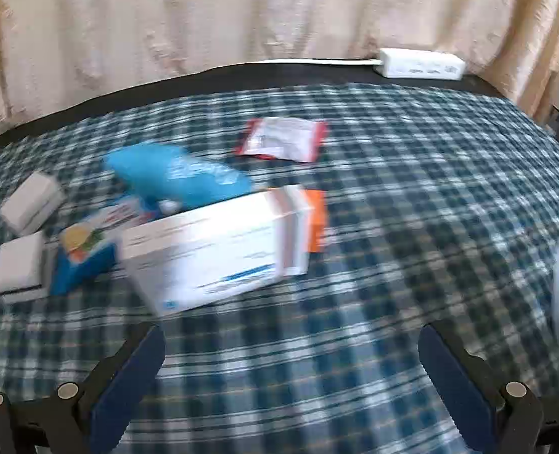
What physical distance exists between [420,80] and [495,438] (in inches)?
20.81

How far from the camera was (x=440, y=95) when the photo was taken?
408mm

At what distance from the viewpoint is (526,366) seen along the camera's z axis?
15.1 cm

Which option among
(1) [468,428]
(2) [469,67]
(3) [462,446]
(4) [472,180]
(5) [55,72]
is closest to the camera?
(1) [468,428]

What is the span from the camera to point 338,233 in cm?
23.0

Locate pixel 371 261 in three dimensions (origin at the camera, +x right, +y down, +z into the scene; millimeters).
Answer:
(65, 25, 213)

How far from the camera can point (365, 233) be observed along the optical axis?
230 millimetres

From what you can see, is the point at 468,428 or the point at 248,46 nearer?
the point at 468,428

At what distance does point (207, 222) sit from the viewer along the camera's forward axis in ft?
0.503

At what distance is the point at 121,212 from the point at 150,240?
93 millimetres

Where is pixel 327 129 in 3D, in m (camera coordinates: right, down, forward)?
(0.052, -0.107, 0.324)

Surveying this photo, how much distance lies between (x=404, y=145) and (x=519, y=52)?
41.9 centimetres

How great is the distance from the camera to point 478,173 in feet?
0.934

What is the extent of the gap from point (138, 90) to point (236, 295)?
37.0cm

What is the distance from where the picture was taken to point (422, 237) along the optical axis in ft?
0.742

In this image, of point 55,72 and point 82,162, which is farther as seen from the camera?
point 55,72

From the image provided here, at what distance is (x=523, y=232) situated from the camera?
0.230m

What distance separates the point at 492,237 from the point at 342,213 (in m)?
0.140

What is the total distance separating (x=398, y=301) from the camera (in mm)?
192

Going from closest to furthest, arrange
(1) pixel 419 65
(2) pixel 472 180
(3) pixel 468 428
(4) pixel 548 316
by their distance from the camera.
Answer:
1. (3) pixel 468 428
2. (4) pixel 548 316
3. (2) pixel 472 180
4. (1) pixel 419 65

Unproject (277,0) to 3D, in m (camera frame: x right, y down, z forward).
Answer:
(-0.007, -0.315, 0.347)

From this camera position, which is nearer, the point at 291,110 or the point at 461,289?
the point at 461,289

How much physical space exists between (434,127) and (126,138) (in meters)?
0.373
